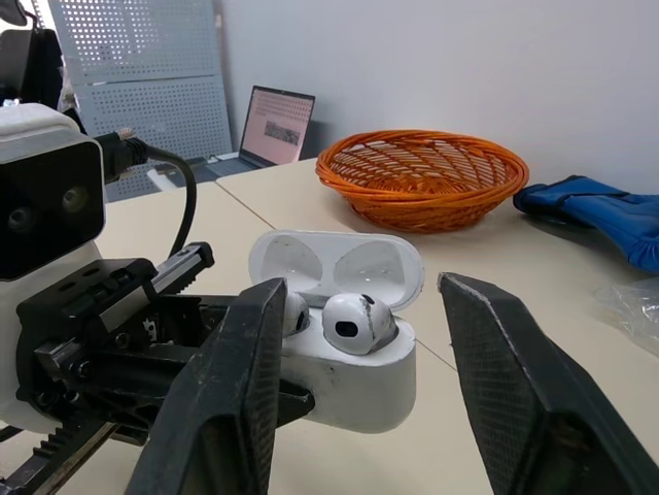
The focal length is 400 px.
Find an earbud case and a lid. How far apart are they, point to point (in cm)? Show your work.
Earbud case: pixel (365, 394), depth ~ 11.5 cm
Lid: pixel (323, 265), depth ~ 13.0 cm
Offset in the image plane ~ 3.8 cm
Depth offset = 13.0 - 11.5 = 1.5 cm
Straight-line distance = sqrt(offset in the image plane**2 + depth offset**2) = sqrt(3.8**2 + 1.5**2) = 4.1 cm
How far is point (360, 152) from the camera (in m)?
0.688
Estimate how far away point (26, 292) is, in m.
0.139
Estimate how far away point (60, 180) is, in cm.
13.3
